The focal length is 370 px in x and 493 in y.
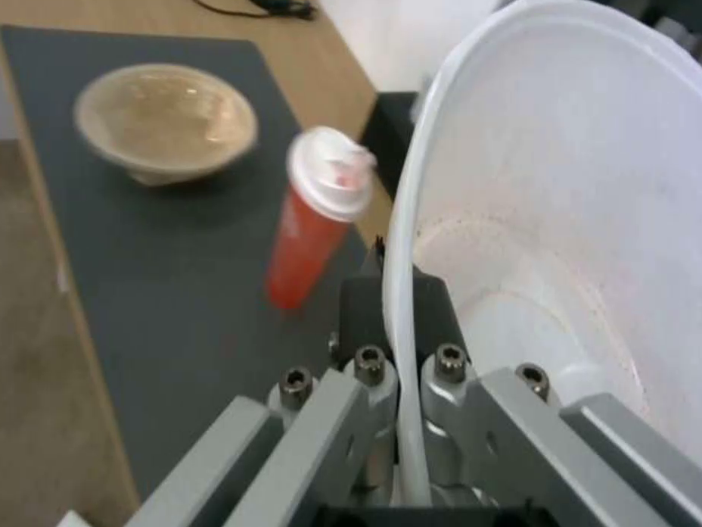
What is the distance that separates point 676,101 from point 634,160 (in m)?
0.03

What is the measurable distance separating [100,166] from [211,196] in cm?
14.0

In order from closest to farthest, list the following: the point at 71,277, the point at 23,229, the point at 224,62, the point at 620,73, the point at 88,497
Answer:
1. the point at 620,73
2. the point at 71,277
3. the point at 224,62
4. the point at 88,497
5. the point at 23,229

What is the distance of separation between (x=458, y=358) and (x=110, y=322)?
0.43 meters

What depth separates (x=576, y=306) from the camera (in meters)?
0.21

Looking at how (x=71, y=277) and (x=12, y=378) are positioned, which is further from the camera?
(x=12, y=378)

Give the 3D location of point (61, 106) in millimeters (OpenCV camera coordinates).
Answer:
(-400, -163, 507)

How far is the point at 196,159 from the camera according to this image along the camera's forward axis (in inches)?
20.63

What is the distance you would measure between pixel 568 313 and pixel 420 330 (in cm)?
14.1

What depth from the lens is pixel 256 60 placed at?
0.72 meters

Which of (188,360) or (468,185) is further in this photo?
(188,360)

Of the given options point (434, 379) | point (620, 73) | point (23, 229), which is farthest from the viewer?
point (23, 229)

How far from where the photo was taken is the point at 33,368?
37.92 inches

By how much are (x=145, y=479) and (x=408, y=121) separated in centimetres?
57.7

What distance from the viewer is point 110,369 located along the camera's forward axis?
15.25 inches

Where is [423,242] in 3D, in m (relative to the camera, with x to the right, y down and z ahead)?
(0.037, -0.008, 0.187)

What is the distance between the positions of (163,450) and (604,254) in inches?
15.85

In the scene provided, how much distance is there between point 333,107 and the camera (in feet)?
2.52

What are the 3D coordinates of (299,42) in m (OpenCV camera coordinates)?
(-0.116, -0.370, 0.823)

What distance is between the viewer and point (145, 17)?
655 mm

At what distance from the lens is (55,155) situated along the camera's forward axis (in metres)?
0.47

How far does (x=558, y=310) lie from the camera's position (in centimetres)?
20.7
